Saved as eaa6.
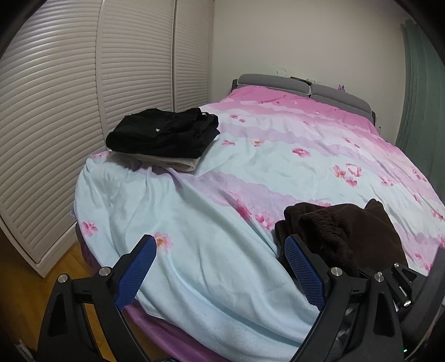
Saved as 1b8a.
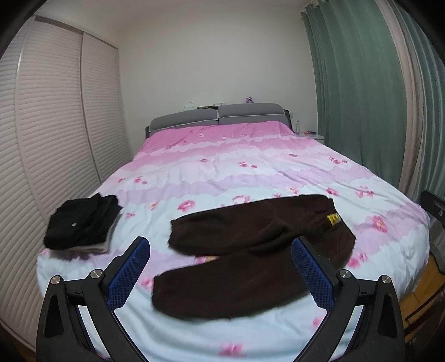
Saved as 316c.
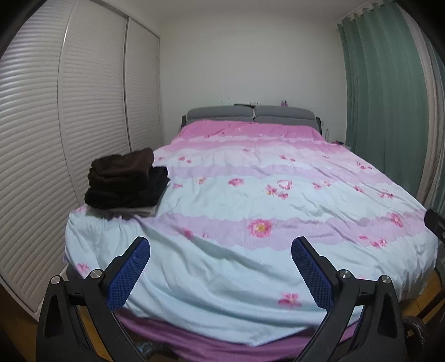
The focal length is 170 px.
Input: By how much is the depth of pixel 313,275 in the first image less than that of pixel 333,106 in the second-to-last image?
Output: 159.3 centimetres
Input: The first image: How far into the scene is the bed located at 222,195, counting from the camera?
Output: 34.4 centimetres
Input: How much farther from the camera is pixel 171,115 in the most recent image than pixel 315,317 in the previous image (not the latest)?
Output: 219.3 centimetres
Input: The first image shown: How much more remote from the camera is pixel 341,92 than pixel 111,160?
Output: 102.8 centimetres
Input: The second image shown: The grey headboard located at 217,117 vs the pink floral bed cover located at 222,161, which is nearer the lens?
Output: the pink floral bed cover
